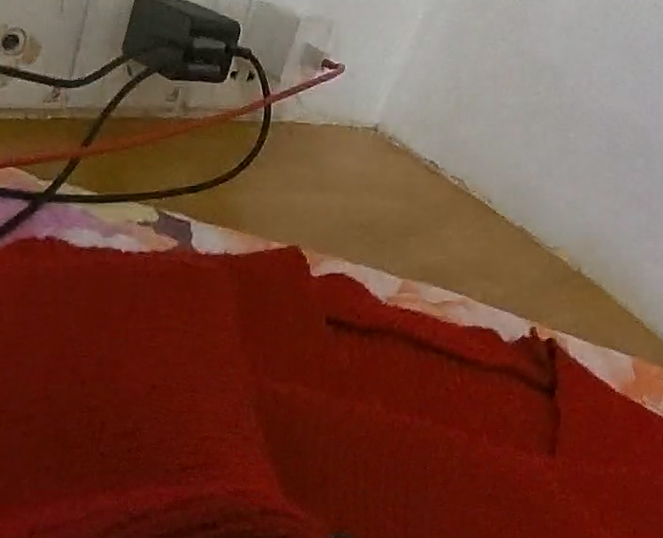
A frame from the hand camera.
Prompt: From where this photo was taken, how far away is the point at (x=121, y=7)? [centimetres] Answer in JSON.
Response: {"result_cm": 42.3}

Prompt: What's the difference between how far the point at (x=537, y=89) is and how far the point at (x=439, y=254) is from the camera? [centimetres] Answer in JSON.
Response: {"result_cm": 10.3}

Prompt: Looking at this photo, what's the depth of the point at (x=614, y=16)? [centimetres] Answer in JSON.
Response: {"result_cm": 52.5}

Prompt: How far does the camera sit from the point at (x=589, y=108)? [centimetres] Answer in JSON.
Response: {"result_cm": 55.1}

